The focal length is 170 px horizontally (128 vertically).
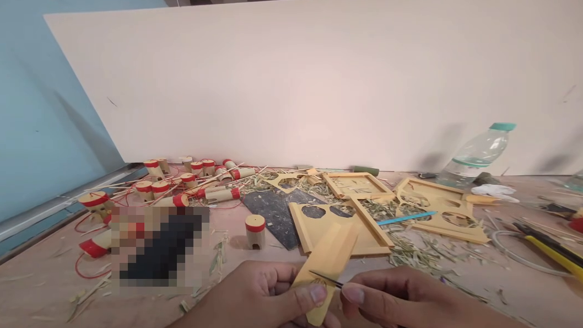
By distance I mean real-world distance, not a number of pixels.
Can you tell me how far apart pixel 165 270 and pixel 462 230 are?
509 mm

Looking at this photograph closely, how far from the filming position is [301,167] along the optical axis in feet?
1.766

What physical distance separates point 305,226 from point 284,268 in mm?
134

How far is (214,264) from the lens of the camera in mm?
230

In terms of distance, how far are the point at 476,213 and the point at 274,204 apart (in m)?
0.426

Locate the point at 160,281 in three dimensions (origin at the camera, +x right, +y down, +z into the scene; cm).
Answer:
(-17.9, 21.4, 19.9)

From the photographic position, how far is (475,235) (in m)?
0.343

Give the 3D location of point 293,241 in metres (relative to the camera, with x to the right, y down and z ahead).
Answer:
(0.003, 0.174, 0.283)

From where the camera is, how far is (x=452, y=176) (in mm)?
520

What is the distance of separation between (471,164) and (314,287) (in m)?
0.529

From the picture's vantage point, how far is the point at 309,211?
36.2 centimetres

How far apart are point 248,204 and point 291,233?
0.123 metres

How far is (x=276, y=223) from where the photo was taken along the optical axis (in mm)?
317

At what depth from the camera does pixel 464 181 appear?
512mm

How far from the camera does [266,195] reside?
0.405 m

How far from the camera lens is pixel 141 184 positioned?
331 millimetres

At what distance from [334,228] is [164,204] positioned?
0.328m

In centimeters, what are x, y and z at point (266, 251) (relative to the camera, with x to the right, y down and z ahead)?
(-4.0, 18.7, 26.3)
